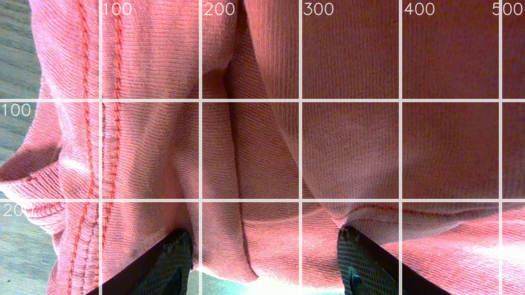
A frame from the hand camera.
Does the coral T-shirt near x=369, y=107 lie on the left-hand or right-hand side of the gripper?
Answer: Compared with the jaws, the coral T-shirt near x=369, y=107 is off to the right.
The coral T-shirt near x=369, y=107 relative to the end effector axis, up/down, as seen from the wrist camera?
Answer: Looking through the wrist camera, the vertical separation between the gripper's forward line and the coral T-shirt near x=369, y=107 is 0.050 meters up.
